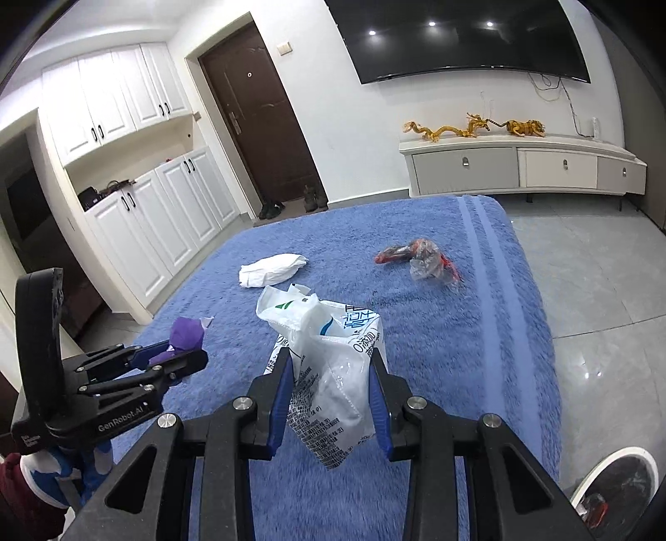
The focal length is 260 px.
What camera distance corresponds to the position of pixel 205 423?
0.222 feet

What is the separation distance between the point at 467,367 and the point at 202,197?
2.417 meters

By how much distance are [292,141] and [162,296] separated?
1.741 meters

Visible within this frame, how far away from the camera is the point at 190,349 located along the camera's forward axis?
0.180m

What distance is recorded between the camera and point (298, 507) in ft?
0.401

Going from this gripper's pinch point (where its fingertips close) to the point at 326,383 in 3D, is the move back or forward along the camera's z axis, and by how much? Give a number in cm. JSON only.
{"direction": "back", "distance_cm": 2.2}

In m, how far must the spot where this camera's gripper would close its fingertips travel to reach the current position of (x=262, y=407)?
0.059

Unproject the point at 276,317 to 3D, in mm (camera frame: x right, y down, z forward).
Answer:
(-26, 14, 125)

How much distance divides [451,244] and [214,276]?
0.411 meters

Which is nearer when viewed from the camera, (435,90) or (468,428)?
(468,428)

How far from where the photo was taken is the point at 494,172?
3.340 feet

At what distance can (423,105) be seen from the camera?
3.664 ft

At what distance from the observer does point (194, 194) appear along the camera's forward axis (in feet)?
6.348

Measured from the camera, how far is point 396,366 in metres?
0.188

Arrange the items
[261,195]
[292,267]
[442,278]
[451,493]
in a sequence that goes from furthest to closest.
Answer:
1. [261,195]
2. [292,267]
3. [442,278]
4. [451,493]

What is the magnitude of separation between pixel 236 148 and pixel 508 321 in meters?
2.718

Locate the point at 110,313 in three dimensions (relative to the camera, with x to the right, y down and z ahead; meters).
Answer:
(-2.439, 0.263, 2.072)

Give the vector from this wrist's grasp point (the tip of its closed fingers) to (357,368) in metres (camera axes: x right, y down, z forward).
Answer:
(0.011, -0.003, -0.023)

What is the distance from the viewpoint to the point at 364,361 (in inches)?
4.20

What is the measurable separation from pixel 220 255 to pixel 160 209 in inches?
63.64

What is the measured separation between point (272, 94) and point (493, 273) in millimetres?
2421

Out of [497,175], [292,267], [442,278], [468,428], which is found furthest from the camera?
[497,175]

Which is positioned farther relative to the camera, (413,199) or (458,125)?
(458,125)

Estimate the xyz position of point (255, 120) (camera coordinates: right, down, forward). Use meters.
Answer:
(-0.702, -1.609, 1.982)

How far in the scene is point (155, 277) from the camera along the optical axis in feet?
5.255

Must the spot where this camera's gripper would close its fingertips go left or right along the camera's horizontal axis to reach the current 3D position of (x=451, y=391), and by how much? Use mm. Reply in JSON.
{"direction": "right", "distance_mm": 85}

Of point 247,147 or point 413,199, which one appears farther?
point 247,147
